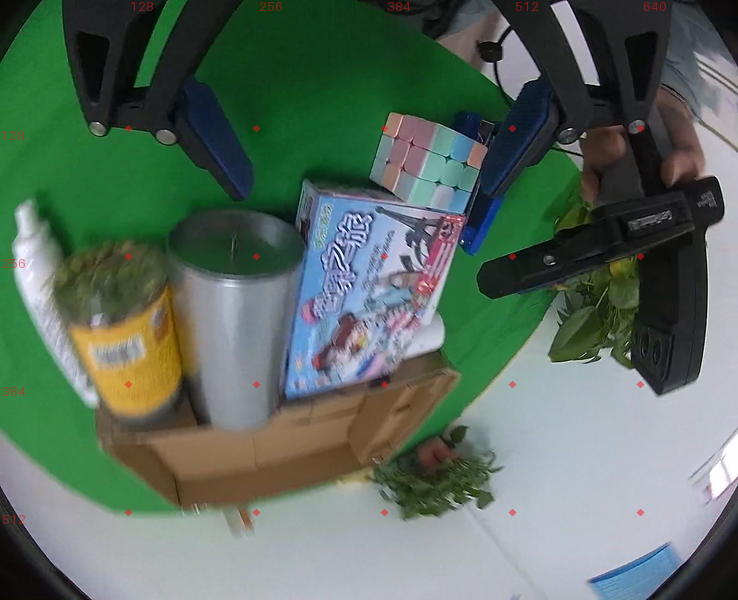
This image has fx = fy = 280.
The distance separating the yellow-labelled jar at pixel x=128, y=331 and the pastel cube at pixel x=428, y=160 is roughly 20.9 cm.
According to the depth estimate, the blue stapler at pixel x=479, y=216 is 25.6 cm from the camera.
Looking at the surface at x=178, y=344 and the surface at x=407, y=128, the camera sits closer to the surface at x=178, y=344.
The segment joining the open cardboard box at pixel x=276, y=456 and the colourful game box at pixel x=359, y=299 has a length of 42.5 cm.
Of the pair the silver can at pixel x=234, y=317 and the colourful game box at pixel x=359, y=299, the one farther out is the colourful game box.
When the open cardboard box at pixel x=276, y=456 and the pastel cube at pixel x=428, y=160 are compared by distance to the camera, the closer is the pastel cube.
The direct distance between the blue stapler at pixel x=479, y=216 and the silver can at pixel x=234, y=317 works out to 22.8 cm.
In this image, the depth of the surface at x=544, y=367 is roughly 76.7 cm.
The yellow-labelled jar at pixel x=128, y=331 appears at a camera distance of 11.1 cm.
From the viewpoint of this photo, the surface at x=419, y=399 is 42.7 cm away.
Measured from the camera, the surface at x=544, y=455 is 69.4 cm away.
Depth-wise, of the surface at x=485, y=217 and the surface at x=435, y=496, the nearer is the surface at x=485, y=217.
